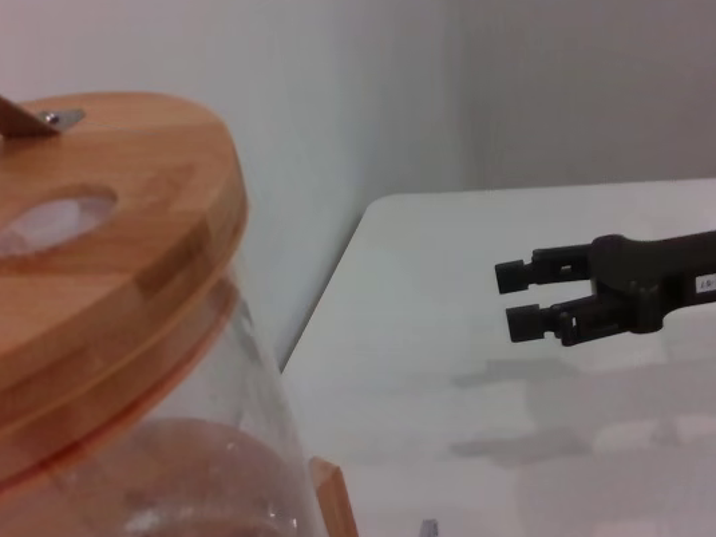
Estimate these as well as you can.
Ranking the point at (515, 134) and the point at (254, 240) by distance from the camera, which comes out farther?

point at (515, 134)

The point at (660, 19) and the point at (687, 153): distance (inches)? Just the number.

6.6

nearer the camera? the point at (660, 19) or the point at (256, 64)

point at (256, 64)

